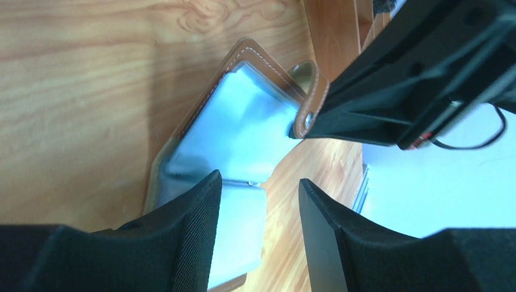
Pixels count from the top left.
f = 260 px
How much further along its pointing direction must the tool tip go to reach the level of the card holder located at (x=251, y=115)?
2.2 cm
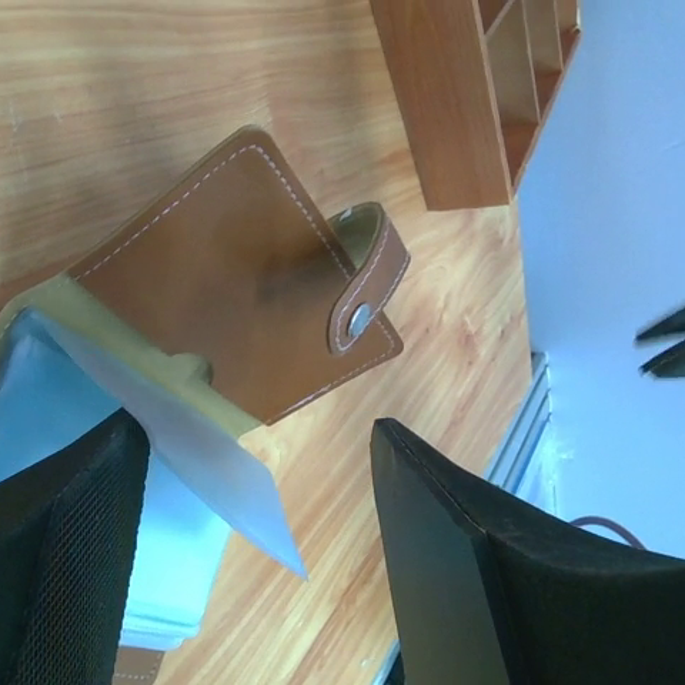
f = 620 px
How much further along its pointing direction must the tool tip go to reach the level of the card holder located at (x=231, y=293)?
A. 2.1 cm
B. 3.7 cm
B
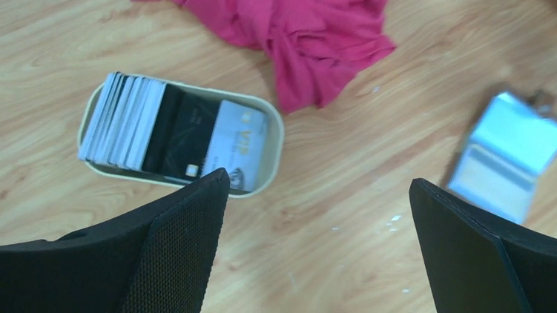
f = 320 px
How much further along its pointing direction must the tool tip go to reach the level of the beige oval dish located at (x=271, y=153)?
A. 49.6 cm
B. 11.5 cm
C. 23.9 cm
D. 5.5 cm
B
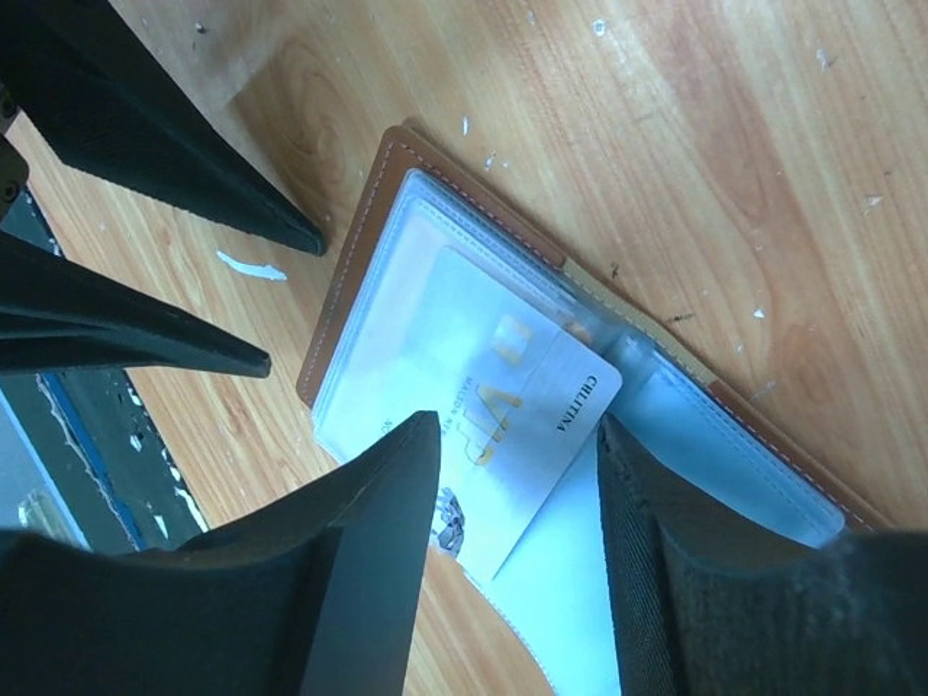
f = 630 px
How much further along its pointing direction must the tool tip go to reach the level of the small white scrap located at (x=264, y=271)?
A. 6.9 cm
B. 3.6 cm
A
